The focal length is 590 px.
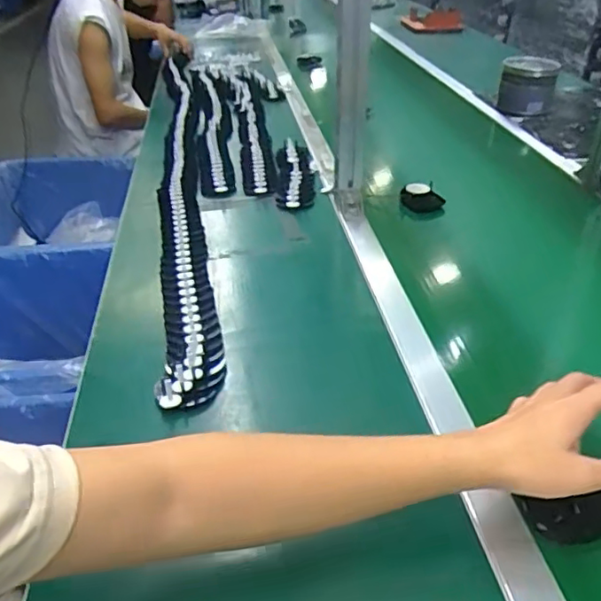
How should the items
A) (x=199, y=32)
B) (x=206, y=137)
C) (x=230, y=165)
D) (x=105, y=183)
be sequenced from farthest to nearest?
(x=199, y=32) → (x=105, y=183) → (x=206, y=137) → (x=230, y=165)

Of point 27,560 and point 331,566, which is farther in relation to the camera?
point 331,566

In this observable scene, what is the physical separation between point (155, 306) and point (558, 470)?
95.1cm

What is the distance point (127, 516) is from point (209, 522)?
0.170 feet

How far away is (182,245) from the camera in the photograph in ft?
2.875

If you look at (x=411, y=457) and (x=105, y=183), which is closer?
(x=411, y=457)

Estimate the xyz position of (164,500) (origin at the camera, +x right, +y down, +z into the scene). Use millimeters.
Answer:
(-86, 126, 372)

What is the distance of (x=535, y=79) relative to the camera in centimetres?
132.3

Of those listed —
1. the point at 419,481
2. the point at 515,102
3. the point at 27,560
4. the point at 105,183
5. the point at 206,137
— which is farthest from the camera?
the point at 105,183

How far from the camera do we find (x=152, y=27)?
199.7cm

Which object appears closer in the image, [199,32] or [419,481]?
[419,481]

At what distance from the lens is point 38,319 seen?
1.229 meters

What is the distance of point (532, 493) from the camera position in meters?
0.433

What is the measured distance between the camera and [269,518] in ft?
1.282

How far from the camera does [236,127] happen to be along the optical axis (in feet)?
4.342

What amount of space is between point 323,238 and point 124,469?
0.569m

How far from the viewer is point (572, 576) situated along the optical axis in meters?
1.010

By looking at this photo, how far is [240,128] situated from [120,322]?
0.502 m

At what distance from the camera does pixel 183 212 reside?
0.948 m

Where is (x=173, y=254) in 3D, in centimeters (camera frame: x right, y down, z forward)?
(-18.4, -6.6, 85.1)

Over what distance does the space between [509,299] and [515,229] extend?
0.196 meters

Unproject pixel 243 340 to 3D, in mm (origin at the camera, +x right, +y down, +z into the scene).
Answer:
(-68, 48, 701)

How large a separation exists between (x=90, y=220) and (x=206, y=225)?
779 mm
